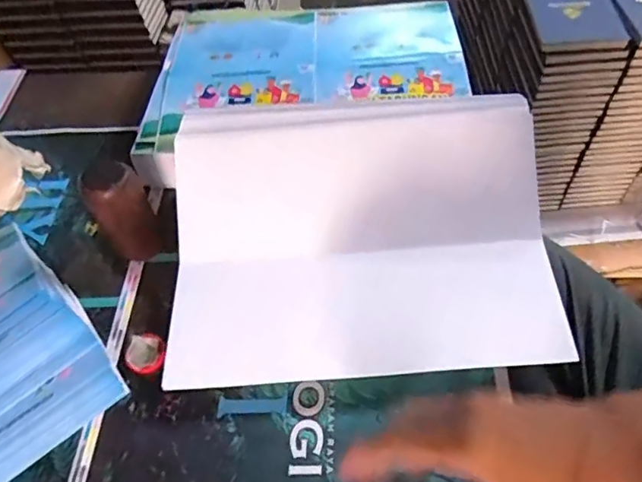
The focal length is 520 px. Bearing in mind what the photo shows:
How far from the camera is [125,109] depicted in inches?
24.28

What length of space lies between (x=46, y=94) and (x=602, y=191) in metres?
1.142

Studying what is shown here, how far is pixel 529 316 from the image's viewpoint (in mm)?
405

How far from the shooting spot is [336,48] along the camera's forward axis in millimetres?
560

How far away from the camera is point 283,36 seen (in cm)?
57.7

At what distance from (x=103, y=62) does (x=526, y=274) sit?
1530 mm

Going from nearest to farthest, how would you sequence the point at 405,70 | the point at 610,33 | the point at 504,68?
the point at 405,70
the point at 610,33
the point at 504,68

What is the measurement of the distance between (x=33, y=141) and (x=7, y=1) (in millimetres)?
1066

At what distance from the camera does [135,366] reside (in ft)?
1.409

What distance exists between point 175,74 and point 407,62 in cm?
24.3

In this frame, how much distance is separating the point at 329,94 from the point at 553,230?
0.865 meters

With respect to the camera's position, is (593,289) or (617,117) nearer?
(593,289)

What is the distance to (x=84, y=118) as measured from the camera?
2.047 ft

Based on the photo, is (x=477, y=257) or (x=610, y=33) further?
(x=610, y=33)

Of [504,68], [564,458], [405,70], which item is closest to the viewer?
[564,458]

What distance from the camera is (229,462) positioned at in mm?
385

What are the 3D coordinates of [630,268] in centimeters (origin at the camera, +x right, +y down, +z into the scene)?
(69.8, 6.2, 111.9)

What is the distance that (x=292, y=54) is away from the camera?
0.555 metres

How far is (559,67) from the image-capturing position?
920mm

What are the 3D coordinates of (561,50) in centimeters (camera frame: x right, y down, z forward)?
(42.3, -33.5, 88.1)

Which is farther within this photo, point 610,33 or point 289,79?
point 610,33

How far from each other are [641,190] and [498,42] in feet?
1.594

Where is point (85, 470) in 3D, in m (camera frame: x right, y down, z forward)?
(-0.172, 0.169, 0.393)
